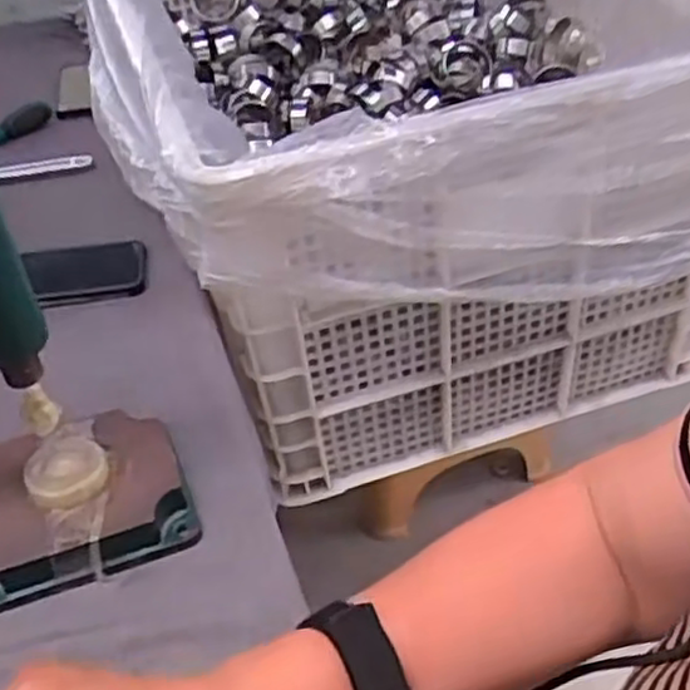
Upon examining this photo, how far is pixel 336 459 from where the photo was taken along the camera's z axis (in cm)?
91.8

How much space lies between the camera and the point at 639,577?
1.251 feet

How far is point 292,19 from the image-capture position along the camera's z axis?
4.206ft

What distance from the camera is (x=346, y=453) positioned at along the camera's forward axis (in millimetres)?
919

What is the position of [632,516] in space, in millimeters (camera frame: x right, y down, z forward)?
(132, 79, 378)

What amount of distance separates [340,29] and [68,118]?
0.424m

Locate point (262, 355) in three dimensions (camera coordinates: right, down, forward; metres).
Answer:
(-0.078, 0.011, 0.801)

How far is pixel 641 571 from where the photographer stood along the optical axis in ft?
1.241

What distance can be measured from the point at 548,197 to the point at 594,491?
0.413 metres

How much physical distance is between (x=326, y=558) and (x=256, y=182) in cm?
87.2

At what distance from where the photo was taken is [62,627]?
1.637 ft

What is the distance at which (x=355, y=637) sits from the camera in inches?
13.39

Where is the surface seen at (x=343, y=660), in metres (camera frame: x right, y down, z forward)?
(-0.001, 0.129, 0.337)

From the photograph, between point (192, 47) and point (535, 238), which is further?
point (192, 47)

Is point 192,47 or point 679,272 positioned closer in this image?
point 679,272

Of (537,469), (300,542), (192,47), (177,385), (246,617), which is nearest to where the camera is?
(246,617)

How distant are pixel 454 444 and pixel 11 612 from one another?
565 mm

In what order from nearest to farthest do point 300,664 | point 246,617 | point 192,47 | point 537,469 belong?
point 300,664 → point 246,617 → point 192,47 → point 537,469

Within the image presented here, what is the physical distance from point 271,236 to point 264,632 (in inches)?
13.67

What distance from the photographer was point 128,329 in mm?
722

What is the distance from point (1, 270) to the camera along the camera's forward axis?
0.445 meters

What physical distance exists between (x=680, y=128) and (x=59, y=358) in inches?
22.36

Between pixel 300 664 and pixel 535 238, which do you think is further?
pixel 535 238
